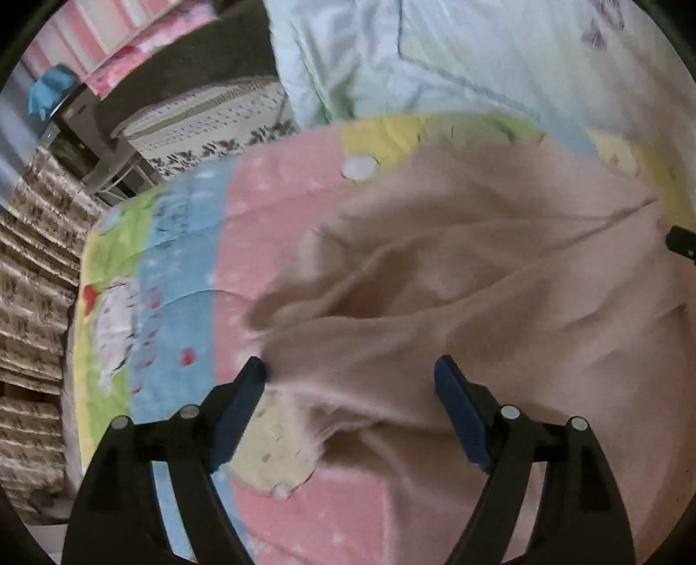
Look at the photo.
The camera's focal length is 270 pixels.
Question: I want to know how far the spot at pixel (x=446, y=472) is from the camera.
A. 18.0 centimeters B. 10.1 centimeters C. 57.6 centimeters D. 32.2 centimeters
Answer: B

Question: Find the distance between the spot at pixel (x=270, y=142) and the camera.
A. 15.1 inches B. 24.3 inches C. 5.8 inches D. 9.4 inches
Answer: D

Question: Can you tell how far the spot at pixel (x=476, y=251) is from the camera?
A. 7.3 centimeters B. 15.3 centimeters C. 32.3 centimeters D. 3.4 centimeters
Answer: B

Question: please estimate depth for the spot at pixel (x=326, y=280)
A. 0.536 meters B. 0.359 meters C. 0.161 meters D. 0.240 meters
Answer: C

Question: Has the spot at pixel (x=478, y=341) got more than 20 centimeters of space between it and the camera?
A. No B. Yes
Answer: A

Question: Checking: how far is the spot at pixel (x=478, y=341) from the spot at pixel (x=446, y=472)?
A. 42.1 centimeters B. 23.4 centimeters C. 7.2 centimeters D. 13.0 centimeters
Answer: C

